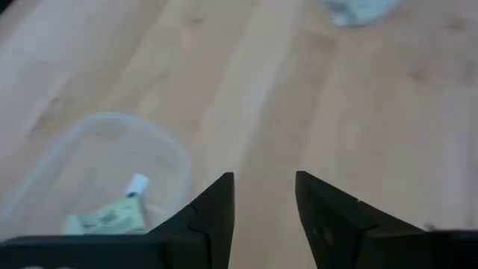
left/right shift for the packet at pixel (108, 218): left by 4.6 inches
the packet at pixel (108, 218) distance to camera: 7.5 inches
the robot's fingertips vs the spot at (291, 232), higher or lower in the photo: higher
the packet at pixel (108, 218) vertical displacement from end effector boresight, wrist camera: down by 2.8 inches
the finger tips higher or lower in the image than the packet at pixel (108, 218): higher
